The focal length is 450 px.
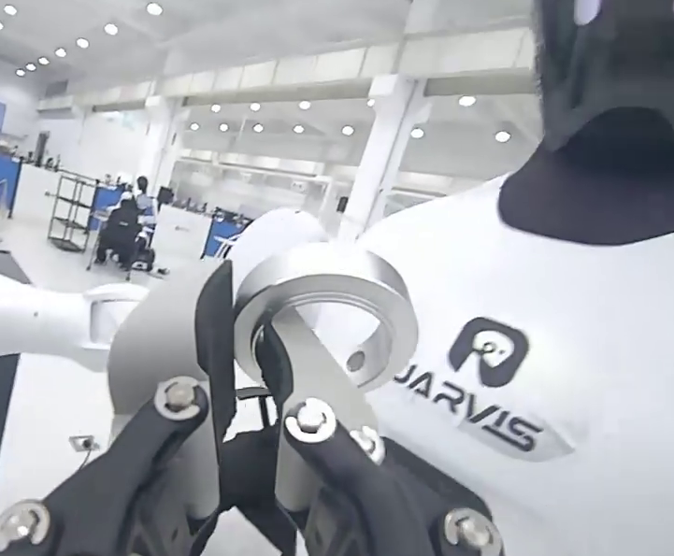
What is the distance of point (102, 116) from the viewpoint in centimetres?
679.9

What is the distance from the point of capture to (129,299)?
54.6 centimetres

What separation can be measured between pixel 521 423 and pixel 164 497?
0.171 metres

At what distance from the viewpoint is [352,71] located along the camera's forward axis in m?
6.816

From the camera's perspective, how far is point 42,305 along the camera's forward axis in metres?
0.466

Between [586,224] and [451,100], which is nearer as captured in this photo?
[586,224]

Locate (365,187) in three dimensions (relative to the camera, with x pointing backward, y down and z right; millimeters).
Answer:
(-6684, -1292, 398)

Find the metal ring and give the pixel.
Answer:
(319, 270)

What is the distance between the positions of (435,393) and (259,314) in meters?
0.130

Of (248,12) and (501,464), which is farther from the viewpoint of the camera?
(248,12)

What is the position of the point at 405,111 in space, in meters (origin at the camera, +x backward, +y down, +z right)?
(-6.590, -2.299, 0.922)

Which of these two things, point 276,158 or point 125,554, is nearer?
point 125,554

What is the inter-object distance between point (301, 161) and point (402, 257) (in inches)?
292.56

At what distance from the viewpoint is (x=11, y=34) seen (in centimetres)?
640.1

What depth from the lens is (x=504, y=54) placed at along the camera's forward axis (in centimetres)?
583.7

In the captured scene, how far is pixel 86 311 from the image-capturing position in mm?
515

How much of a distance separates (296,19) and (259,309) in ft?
24.858

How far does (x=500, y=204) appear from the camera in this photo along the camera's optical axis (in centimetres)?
30.3
